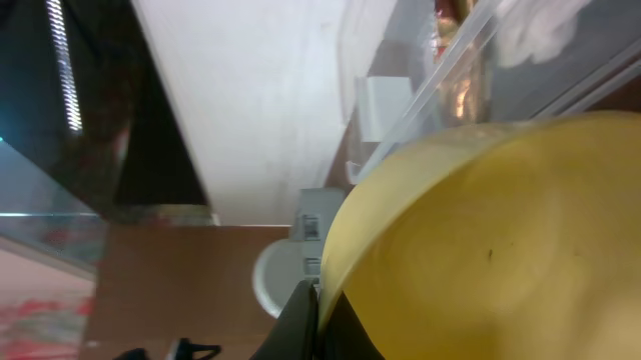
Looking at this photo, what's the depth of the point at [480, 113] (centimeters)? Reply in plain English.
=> The range from the camera to the point at [480, 113] is 24.6 cm.
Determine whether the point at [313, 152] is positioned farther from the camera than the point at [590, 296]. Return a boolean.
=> true
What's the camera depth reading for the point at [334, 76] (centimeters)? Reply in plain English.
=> The estimated depth of the point at [334, 76] from the camera is 60.2 cm.
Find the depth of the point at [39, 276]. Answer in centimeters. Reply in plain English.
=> In camera coordinates, the point at [39, 276] has a depth of 143.3 cm.
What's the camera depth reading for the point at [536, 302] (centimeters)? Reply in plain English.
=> Seen from the camera, the point at [536, 302] lies at a depth of 12.6 cm.
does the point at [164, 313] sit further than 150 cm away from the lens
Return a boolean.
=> false
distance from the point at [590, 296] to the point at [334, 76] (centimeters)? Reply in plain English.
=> From the point at [590, 296] to the point at [334, 76] it is 54.3 cm.
